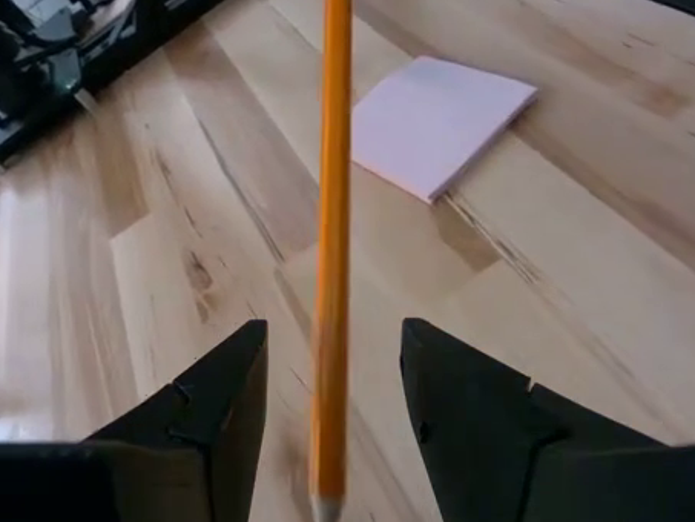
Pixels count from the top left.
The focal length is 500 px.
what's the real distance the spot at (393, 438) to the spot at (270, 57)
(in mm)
Approx. 289 millimetres

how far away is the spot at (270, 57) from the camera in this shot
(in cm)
Approx. 36.5 centimetres

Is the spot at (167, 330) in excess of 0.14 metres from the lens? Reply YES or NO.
YES

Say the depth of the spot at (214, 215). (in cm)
Approx. 29.4 centimetres

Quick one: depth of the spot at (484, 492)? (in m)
Approx. 0.074 metres

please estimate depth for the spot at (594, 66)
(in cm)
Approx. 25.1 centimetres

